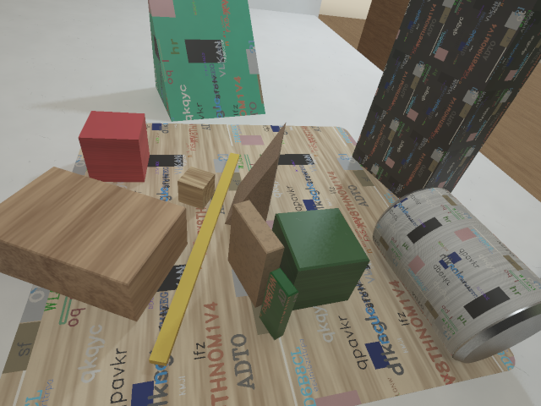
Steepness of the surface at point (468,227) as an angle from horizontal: 3 degrees
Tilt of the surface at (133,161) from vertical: 0 degrees
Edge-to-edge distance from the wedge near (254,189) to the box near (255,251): 1.2 inches
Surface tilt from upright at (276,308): 0 degrees
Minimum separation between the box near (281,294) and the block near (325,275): 0.4 inches
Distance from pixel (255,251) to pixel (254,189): 2.7 inches
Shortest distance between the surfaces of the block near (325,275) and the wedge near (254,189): 1.1 inches
